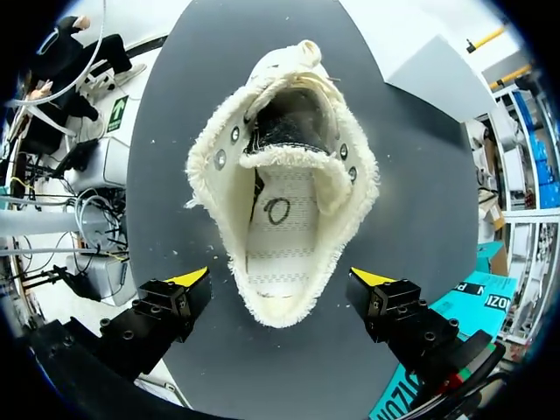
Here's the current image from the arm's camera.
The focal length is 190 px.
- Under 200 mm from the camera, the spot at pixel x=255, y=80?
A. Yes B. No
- A.
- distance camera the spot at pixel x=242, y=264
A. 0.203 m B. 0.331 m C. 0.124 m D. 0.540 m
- C.
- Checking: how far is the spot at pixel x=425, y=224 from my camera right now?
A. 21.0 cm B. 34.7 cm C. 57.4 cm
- A.
